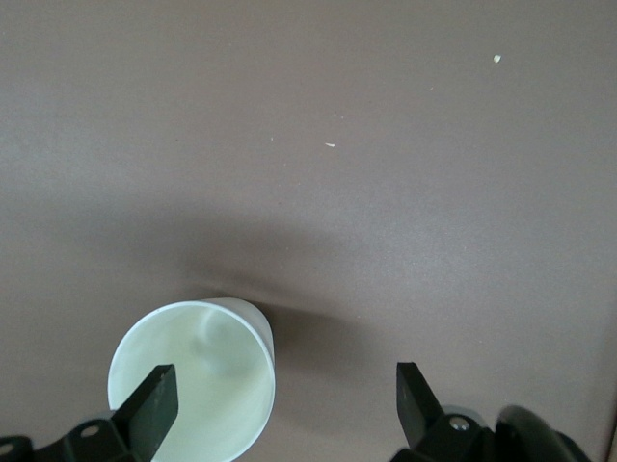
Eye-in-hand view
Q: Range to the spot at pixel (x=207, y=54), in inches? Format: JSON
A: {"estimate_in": 10.0}
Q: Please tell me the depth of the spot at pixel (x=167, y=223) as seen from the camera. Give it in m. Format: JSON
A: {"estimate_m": 0.251}
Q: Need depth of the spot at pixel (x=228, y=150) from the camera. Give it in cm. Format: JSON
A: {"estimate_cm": 25.1}
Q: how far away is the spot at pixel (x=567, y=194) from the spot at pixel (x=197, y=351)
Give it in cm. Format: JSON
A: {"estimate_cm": 26.6}
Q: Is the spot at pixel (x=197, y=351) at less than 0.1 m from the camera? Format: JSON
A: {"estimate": false}
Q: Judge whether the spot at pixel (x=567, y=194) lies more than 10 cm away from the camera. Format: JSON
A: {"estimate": true}
